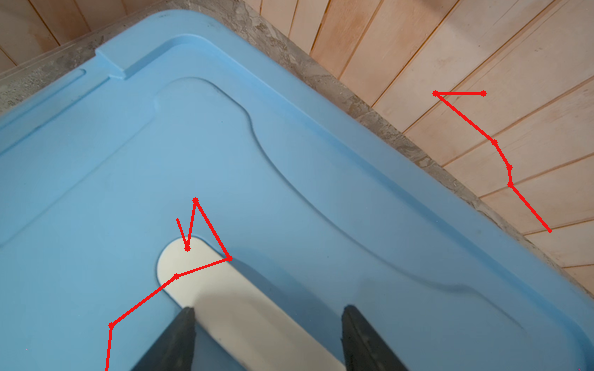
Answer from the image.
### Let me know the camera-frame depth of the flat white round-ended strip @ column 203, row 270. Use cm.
9.9 cm

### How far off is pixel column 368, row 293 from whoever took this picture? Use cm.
11.8 cm

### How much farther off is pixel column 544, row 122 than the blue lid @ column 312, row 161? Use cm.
16.9 cm

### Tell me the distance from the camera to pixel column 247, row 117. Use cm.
13.4 cm

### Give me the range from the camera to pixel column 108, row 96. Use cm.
11.7 cm

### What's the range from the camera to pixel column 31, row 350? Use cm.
7.5 cm

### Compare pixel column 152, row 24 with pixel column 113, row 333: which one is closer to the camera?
Pixel column 113, row 333

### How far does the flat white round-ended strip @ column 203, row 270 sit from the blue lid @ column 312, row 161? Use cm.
7.7 cm

